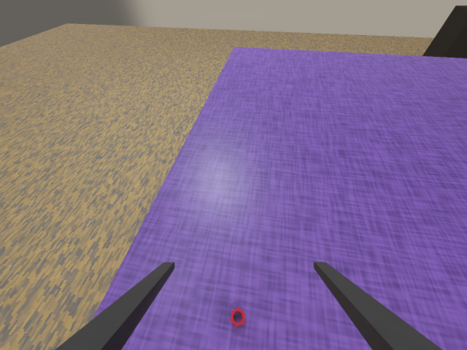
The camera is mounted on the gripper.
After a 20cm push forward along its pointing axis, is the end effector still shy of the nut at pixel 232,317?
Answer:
nope
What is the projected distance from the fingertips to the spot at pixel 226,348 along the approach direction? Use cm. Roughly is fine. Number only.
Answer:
9
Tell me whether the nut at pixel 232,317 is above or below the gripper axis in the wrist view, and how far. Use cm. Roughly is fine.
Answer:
down by 11
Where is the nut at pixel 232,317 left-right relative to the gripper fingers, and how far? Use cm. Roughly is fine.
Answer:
left by 1
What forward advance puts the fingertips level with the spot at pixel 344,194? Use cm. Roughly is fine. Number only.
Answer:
23
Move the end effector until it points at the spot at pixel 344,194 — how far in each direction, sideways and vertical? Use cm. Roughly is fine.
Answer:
right by 18, then up by 2
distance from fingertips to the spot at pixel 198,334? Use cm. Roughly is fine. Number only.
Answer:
17
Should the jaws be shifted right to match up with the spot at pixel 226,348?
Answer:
nope
